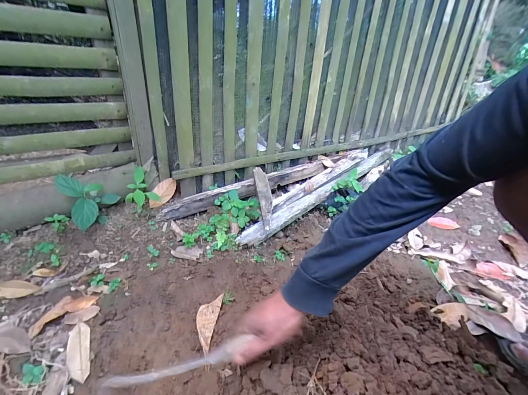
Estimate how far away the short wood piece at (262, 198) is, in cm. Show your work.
Opposite edges: (256, 166), (269, 229)
Real span: about 19.2 cm
Apparent span = sqrt((269 - 256)^2 + (229 - 166)^2) = 64 px
Focal length: about 260 px
Depth = focal length * real span / apparent span = 260 * 19.2 / 64 = 78.0 cm
